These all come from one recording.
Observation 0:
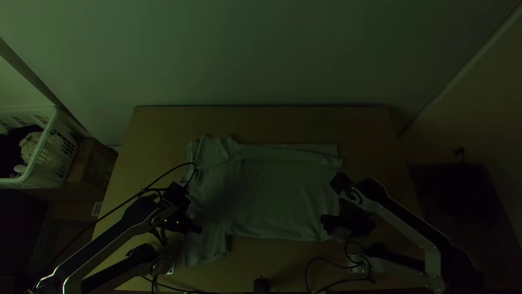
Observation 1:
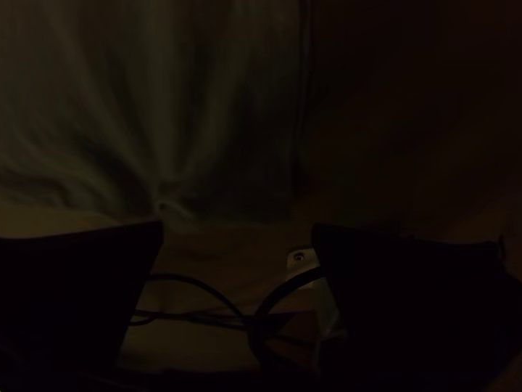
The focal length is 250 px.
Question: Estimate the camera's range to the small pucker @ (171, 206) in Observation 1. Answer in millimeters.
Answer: about 138 millimeters

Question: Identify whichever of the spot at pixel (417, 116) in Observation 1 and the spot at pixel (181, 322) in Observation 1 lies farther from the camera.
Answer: the spot at pixel (181, 322) in Observation 1

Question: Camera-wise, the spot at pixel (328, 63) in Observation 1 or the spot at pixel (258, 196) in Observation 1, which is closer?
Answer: the spot at pixel (328, 63) in Observation 1

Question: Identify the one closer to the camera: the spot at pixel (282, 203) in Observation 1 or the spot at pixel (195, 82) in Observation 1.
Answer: the spot at pixel (195, 82) in Observation 1

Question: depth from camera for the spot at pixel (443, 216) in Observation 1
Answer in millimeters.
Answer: about 177 millimeters

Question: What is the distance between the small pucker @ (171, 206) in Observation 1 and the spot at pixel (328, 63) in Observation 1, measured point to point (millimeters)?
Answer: about 115 millimeters

